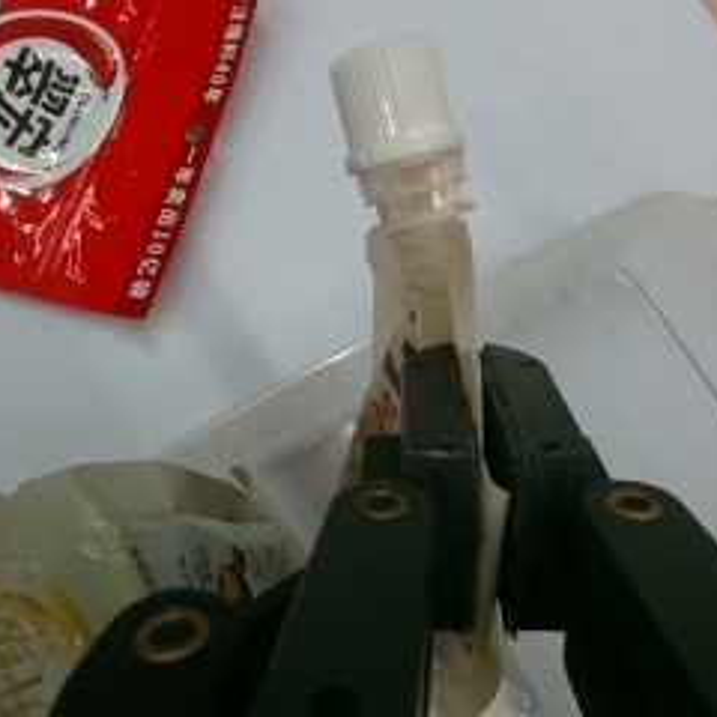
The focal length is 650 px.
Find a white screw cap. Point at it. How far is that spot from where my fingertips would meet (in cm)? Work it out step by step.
Where the fingertips would meet: pixel (462, 395), depth ≈ 11.2 cm
White screw cap: pixel (386, 76), depth ≈ 9.4 cm
Ahead = object depth - fingertip depth = 9.4 - 11.2 = -1.8 cm
Right of the fingertips ≈ -1.2 cm
Down from the fingertips ≈ -4.8 cm
Distance = sqrt(ahead^2 + right^2 + down^2) = sqrt((-1.8)^2 + (-1.2)^2 + (-4.8)^2) = 5.3 cm
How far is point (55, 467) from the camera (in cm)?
21.7
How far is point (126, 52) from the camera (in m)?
0.26
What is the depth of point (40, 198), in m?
0.24
